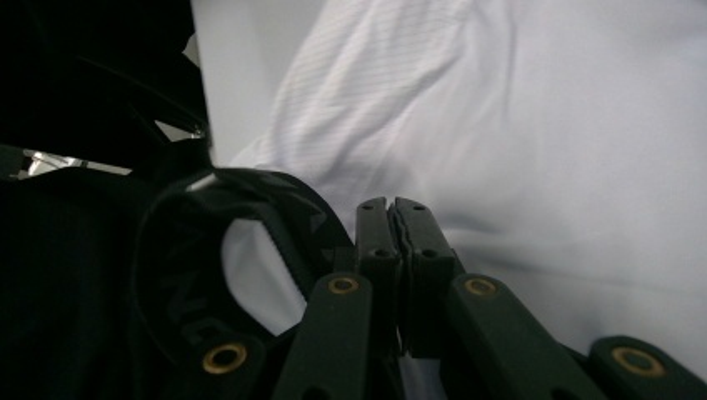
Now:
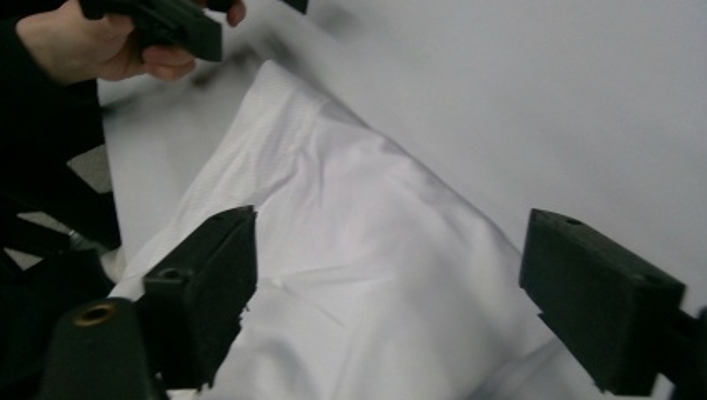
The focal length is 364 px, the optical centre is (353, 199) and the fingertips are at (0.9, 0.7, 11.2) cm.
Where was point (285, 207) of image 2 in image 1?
[440, 119]
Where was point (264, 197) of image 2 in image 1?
[403, 102]
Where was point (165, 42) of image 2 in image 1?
out of view
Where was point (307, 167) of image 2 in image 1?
[485, 43]
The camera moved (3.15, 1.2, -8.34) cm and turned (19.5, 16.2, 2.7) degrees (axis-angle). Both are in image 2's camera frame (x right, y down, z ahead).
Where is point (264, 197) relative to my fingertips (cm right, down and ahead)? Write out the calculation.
Match in image 1: (403, 102)
Lens distortion: small
With the camera's turn undone = (403, 102) rotated by (-19.5, -16.2, -2.7) degrees = (297, 229)
Parallax in x = 297 − 264 = 33 px
Pixels from centre = 297 − 353 = -56 px
Depth = (focal length × move right − pixels from centre × move ahead) / parallax = (364 × 3.15 − (-56) × (-8.34)) / 33 = (1146.6 − 467.04) / 33 = 679.56 / 33 = 20.6 cm
Right of the camera = (x − centre x) × depth / focal length = (264 − 353) × 20.6 / 364 = -5.0 cm
Down from the camera = (y − centre y) × depth / focal length = (197 − 199) × 20.6 / 364 = -0.1 cm
Offset = (right, down, depth) − fingertips = (-5.0, -0.1, 20.6) − (0.9, 0.7, 11.2) = (-5.9, -0.8, 9.4) cm
Would the fingertips close on that exact spot? no
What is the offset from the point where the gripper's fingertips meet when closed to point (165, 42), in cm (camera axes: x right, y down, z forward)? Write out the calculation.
Match in image 1: out of view, so can't triangulate
Depth ≈ 26.3 cm
Right of the camera ≈ -13.7 cm
Down from the camera ≈ -11.5 cm
Offset = (right, down, depth) − fingertips = (-13.7, -11.5, 26.3) − (0.9, 0.7, 11.2) = (-14.6, -12.2, 15.1) cm
Would the fingertips close on that exact spot? no
